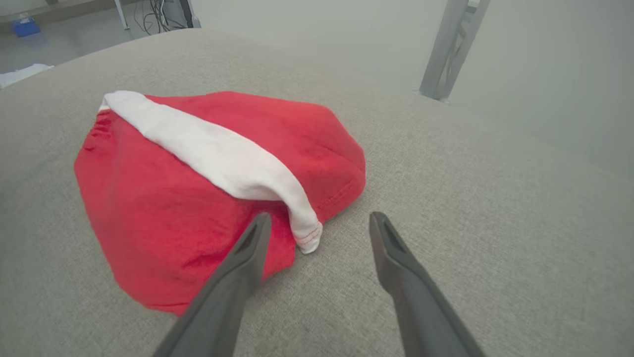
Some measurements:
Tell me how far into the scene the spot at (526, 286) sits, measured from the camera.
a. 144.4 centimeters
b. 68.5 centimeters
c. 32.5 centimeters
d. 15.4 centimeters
d
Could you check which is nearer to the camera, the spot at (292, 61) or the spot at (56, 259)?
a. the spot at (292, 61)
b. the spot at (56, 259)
b
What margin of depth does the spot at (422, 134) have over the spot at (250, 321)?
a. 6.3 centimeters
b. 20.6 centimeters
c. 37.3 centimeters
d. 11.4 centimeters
d
